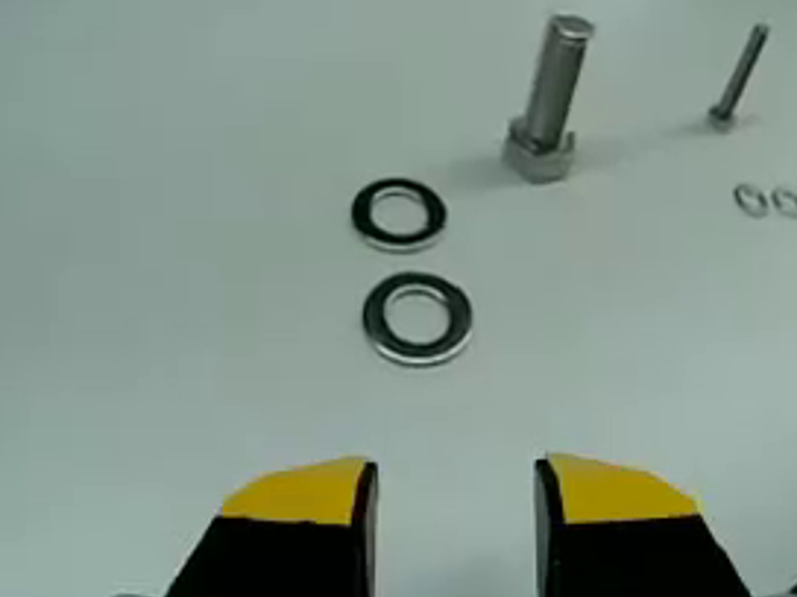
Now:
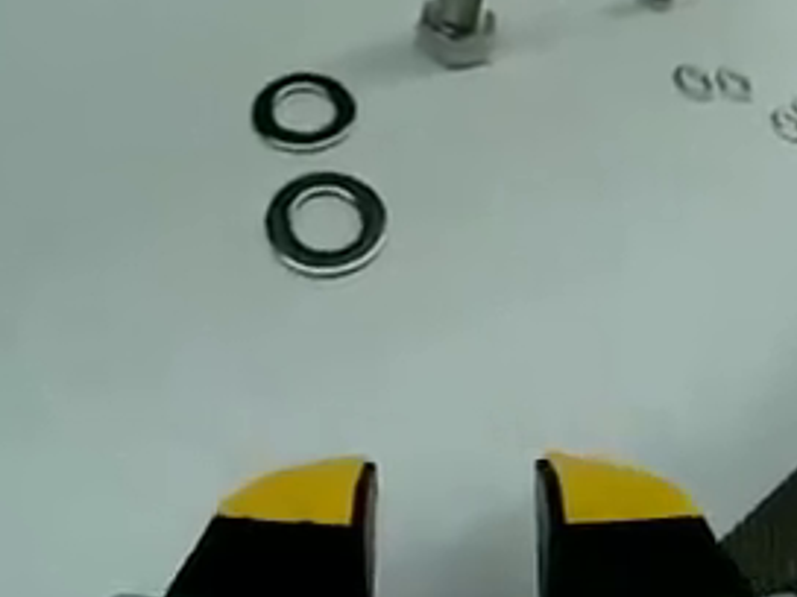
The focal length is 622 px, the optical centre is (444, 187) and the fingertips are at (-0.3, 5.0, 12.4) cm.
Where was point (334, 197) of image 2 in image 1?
[426, 296]
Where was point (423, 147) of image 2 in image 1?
[509, 254]
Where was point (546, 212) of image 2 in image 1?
[616, 318]
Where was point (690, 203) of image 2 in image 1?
[744, 313]
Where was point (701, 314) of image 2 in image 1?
[751, 413]
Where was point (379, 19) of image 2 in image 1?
[468, 130]
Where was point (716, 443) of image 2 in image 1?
[760, 518]
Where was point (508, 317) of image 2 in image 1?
[579, 411]
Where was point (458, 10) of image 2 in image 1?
[543, 128]
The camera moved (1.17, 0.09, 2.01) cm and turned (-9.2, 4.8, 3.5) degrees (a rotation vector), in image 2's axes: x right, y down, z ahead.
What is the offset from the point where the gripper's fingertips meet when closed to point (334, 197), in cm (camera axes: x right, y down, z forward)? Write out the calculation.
Same point in image 1: (426, 296)
Lens distortion: small
Corrected for the turn = (426, 296) rotated by (9.2, -4.8, -3.5) degrees = (378, 198)
Parallax in x = 378 − 334 = 44 px
Pixels from centre = 378 − 444 = -66 px
Depth = (focal length × move right − pixels from centre × move ahead) / parallax = (622 × 1.17 − (-66) × 2.01) / 44 = (727.74 − (-132.66)) / 44 = 860.4 / 44 = 19.6 cm
Right of the camera = (x − centre x) × depth / focal length = (334 − 444) × 19.6 / 622 = -3.5 cm
Down from the camera = (y − centre y) × depth / focal length = (197 − 187) × 19.6 / 622 = 0.3 cm
From the fingertips = (right, down, depth) − fingertips = (-3.5, 0.3, 19.6) − (-0.3, 5.0, 12.4) = (-3.2, -4.7, 7.2) cm
Between the fingers? no
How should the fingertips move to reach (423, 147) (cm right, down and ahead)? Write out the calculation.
Same point in image 1: (509, 254)
Lens distortion: small
Corrected for the turn = (509, 254) rotated by (9.2, -4.8, -3.5) degrees = (457, 151)
Parallax in x = 457 − 423 = 34 px
Pixels from centre = 457 − 444 = 13 px
Depth = (focal length × move right − pixels from centre × move ahead) / parallax = (622 × 1.17 − 13 × 2.01) / 34 = (727.74 − 26.13) / 34 = 701.61 / 34 = 20.6 cm
Right of the camera = (x − centre x) × depth / focal length = (423 − 444) × 20.6 / 622 = -0.7 cm
Down from the camera = (y − centre y) × depth / focal length = (147 − 187) × 20.6 / 622 = -1.3 cm
From the fingertips = (right, down, depth) − fingertips = (-0.7, -1.3, 20.6) − (-0.3, 5.0, 12.4) = (-0.4, -6.3, 8.2) cm
Between the fingers? no
